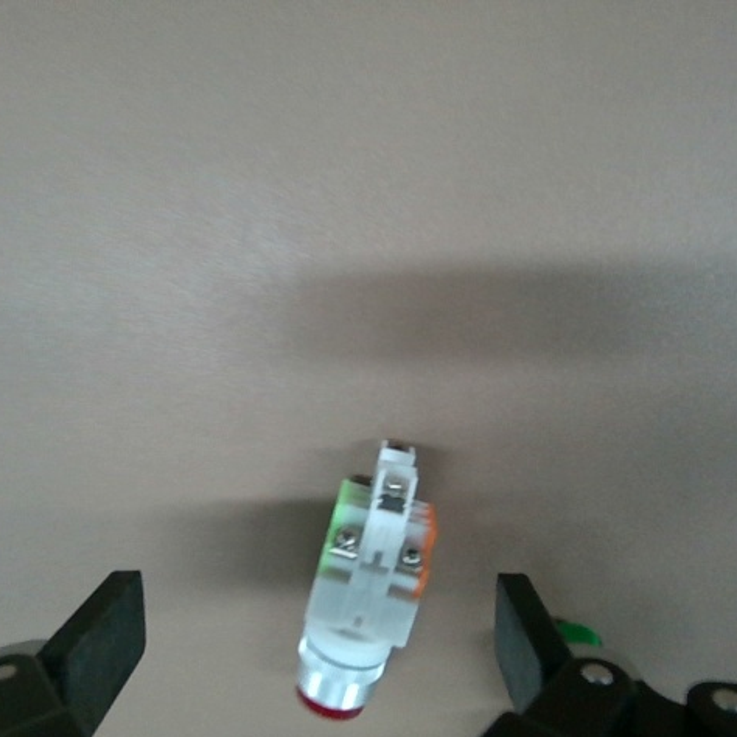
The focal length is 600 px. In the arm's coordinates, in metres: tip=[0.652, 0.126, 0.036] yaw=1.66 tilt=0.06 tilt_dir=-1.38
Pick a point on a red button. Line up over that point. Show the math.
Red button: pixel (367, 583)
Going straight down, the gripper lands at: (322, 596)
Offset right in the image ≈ 0.013 m
Offset up in the image ≈ 0.004 m
Image right, in the arm's axes = (cos(yaw), sin(yaw)) = (cos(1.66), sin(1.66)) = (-0.089, 0.996)
Image up, in the arm's axes = (-sin(yaw), cos(yaw)) = (-0.996, -0.089)
Move = offset right × image right + offset up × image up = 0.013 × (-0.089, 0.996) + 0.004 × (-0.996, -0.089) = (-0.005, 0.013) m
Target = tip + move = (0.652, 0.126) + (-0.005, 0.013) = (0.647, 0.139) m
Length of the move = √((-0.005)² + 0.013²) = 0.014 m
Lined up already (within 0.02 m)? 0.014 < 0.02, so yes
